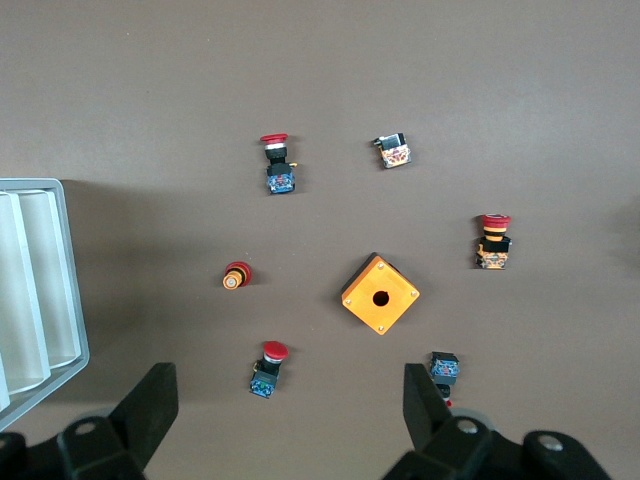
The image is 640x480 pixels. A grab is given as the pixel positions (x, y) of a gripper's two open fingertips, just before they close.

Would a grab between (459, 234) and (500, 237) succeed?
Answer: No

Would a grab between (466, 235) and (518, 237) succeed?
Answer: Yes

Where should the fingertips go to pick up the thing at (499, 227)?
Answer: [[479, 270], [503, 211]]

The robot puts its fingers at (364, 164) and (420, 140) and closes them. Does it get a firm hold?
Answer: Yes

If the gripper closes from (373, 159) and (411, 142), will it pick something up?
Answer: Yes

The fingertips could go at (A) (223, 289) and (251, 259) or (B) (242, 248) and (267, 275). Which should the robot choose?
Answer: A

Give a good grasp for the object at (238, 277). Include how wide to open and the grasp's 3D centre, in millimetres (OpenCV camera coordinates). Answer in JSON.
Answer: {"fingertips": [[231, 294], [244, 255]], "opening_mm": 61, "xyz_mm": [-120, 44, 550]}

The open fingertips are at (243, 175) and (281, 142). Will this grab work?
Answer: No

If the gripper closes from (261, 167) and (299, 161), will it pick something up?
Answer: Yes

